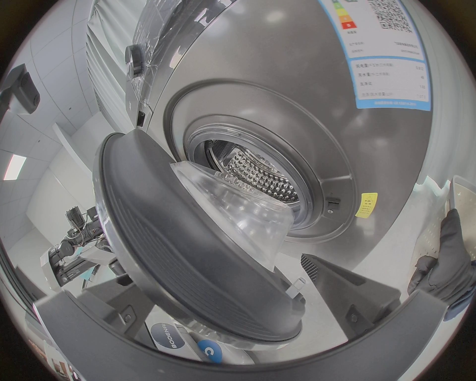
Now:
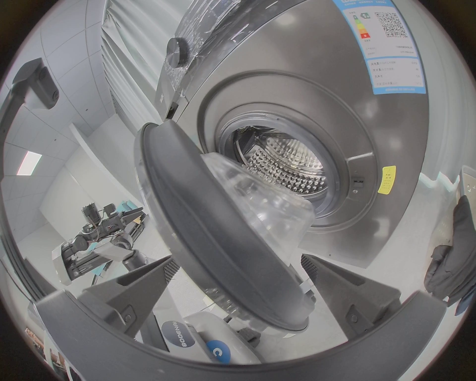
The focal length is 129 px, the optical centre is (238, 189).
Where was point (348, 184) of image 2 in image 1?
[323, 204]
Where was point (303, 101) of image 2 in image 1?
[268, 115]
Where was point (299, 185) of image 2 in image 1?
[280, 190]
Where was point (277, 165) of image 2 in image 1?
[258, 168]
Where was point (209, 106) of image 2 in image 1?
[173, 116]
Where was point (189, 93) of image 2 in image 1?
[151, 103]
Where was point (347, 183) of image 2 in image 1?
[321, 203]
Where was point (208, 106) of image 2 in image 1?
[172, 116]
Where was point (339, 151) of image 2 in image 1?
[311, 171]
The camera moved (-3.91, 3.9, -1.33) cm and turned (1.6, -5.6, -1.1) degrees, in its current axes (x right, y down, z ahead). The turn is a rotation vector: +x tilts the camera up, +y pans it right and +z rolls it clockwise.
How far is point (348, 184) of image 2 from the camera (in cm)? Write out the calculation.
Match in image 1: (323, 204)
Lens distortion: too large to triangulate
Depth by eye ≈ 17.8 cm
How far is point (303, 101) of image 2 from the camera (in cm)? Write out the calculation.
Match in image 1: (268, 115)
Lens distortion: too large to triangulate
Depth by eye ≈ 13.5 cm
